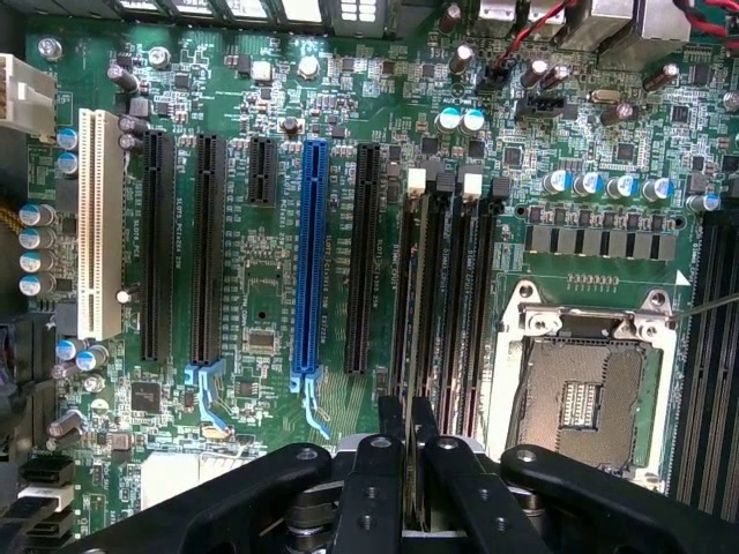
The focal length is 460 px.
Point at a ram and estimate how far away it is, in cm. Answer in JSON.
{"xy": [408, 347], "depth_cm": 18.7}
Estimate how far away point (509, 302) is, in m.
0.187
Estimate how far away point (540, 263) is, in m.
0.187
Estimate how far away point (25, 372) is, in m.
0.169
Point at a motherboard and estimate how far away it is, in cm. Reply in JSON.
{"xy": [265, 289], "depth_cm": 18.6}
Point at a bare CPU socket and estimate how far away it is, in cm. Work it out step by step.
Pixel: (583, 392)
Opposite edges: (523, 396), (633, 406)
Size in pixels = √((633 − 523)² + (406 − 396)²) = 110 px
True size ≈ 4.8 cm
Distance from the camera = focal length × true size ÷ size in pixels = 460 × 4.8 ÷ 110 = 20.1 cm
